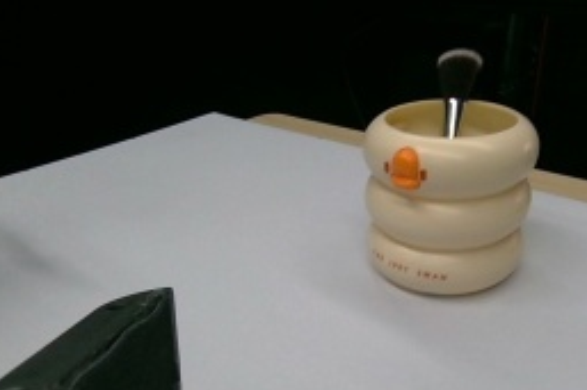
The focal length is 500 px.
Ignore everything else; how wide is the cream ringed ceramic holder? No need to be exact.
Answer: About 96 mm, judging by the image.
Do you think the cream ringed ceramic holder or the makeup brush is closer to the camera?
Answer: The cream ringed ceramic holder is nearer.
